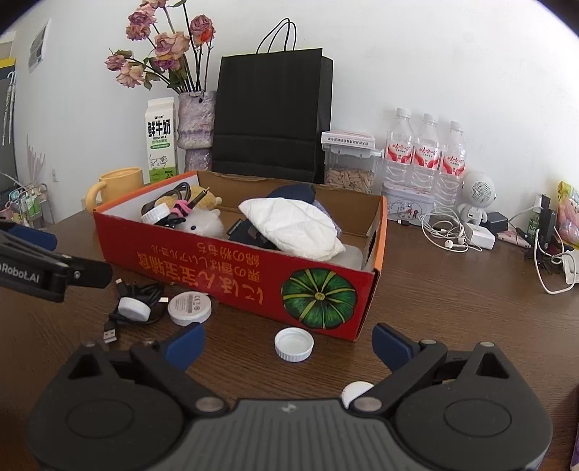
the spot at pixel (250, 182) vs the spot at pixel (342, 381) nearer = spot at pixel (342, 381)
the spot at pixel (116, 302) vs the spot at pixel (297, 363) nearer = spot at pixel (297, 363)
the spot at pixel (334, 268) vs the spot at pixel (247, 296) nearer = spot at pixel (334, 268)
